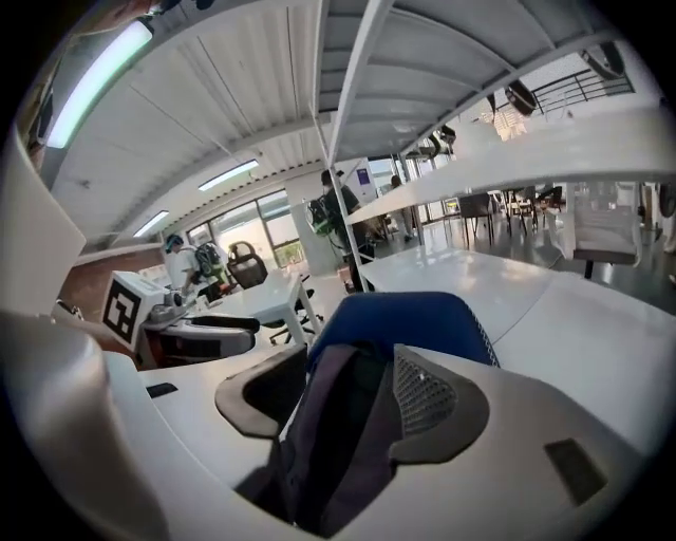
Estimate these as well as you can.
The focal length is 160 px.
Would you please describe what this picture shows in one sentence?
It is a wide, fisheye view of a bright indoor workspace with white tables, chairs, a dark bag in front of a blue chair back, and a few people in the background.

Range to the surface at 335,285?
roughly 3.21m

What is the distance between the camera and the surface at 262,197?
roughly 4.08m

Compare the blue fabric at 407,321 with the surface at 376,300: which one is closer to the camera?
the blue fabric at 407,321

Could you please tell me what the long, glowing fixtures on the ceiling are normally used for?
They are normally used to light up the room.

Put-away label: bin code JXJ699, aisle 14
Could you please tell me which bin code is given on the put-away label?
The bin code on the label is JXJ699.

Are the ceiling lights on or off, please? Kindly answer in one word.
On

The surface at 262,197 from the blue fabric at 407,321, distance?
roughly 5.06m

